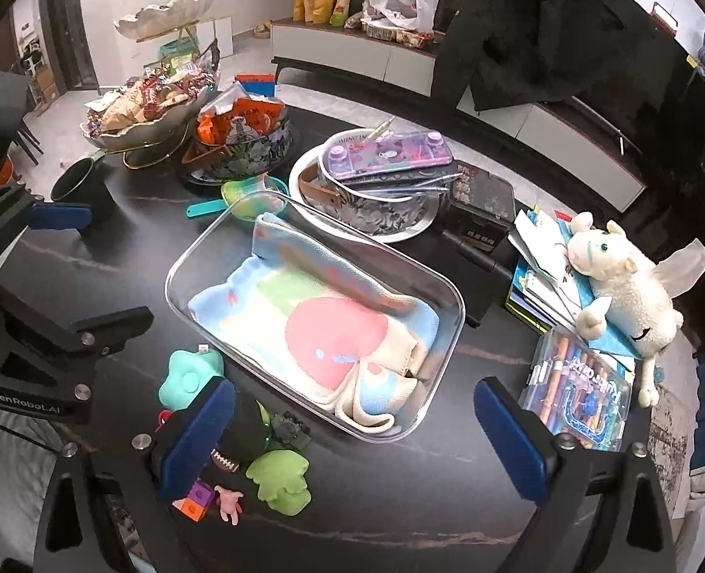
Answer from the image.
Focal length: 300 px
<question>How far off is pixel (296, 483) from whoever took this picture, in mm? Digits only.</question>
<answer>201</answer>
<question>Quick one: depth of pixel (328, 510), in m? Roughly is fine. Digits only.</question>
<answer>0.22</answer>
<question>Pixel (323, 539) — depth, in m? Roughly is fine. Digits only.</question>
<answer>0.21</answer>
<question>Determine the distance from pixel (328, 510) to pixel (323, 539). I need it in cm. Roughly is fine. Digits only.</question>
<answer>4</answer>
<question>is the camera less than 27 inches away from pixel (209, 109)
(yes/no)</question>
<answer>yes</answer>
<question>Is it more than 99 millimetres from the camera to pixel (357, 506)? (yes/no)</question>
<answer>yes</answer>
